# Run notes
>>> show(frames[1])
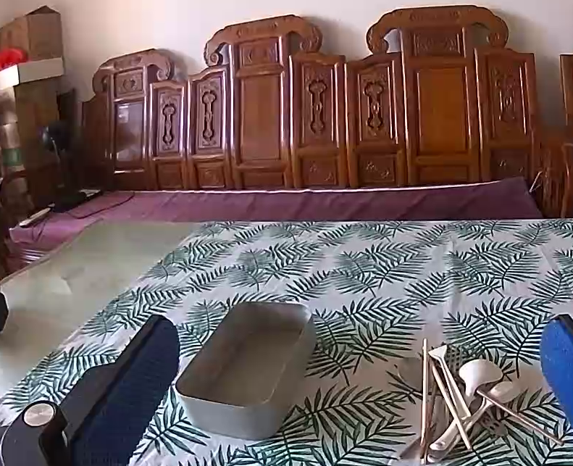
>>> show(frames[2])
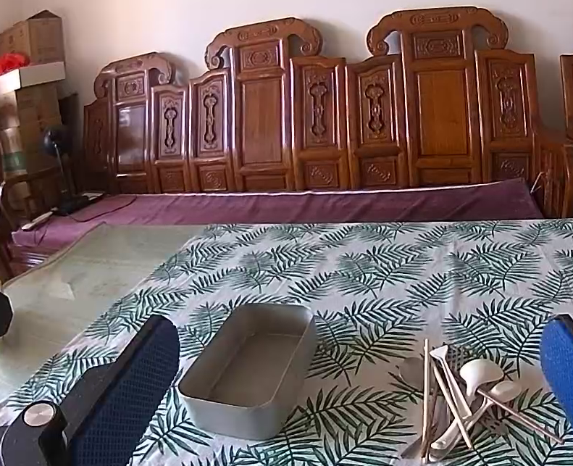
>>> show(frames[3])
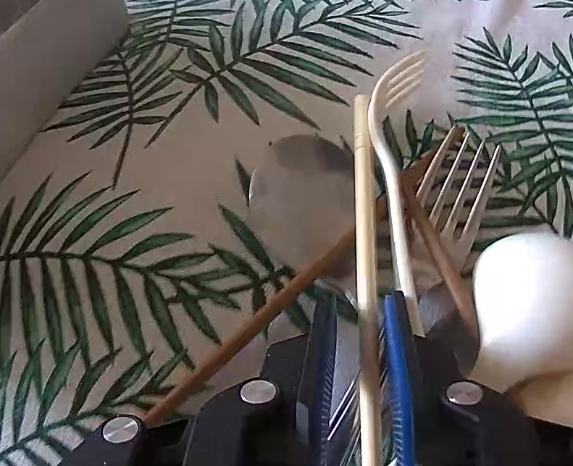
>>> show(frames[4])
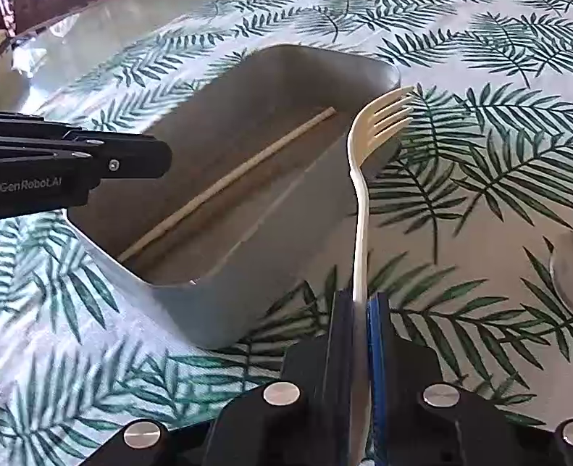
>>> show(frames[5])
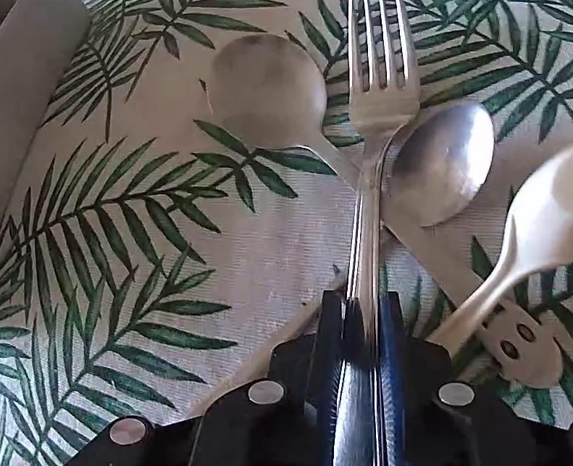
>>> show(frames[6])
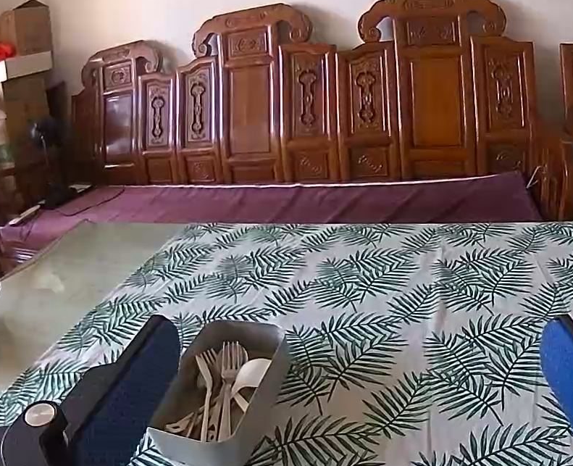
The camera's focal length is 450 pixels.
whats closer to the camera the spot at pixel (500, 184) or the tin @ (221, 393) the tin @ (221, 393)
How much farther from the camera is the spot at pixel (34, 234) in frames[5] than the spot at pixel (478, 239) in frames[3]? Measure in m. 0.04 m
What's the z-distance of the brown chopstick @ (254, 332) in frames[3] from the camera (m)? approximately 0.14 m
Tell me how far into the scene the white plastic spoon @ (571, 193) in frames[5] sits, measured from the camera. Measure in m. approximately 0.11 m
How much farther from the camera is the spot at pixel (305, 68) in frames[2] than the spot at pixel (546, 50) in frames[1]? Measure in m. 0.33 m
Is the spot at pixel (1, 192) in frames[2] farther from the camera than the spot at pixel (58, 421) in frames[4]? yep
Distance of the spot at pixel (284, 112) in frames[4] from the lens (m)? approximately 0.35 m
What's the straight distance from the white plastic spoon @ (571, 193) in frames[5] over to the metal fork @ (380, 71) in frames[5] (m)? approximately 0.08 m
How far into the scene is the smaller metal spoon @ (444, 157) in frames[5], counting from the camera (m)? approximately 0.14 m
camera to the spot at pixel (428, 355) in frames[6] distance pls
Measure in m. approximately 0.55 m
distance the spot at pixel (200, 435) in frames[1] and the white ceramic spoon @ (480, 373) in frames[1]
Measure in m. approximately 0.33 m
